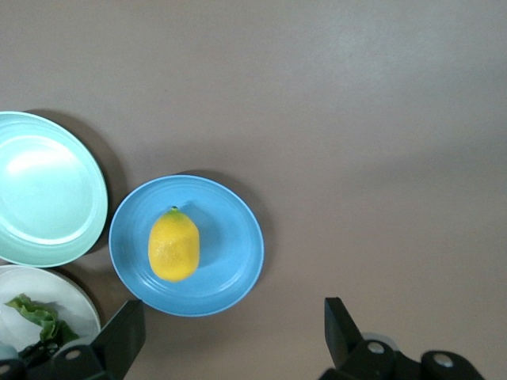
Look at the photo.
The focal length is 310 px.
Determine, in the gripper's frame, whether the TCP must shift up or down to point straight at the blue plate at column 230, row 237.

Down

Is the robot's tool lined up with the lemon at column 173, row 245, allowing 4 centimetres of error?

No

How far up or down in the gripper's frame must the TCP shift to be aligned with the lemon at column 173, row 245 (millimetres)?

24 millimetres down

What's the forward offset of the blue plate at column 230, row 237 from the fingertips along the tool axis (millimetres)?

234 millimetres

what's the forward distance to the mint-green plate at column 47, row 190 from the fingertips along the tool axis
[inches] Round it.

9 inches

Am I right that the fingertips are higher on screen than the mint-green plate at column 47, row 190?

No

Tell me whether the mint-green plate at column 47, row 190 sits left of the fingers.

Yes

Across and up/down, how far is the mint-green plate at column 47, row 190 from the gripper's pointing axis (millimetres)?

253 millimetres to the left / 34 millimetres up

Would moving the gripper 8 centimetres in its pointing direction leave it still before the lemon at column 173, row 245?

Yes

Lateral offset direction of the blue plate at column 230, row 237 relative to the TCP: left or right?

Left

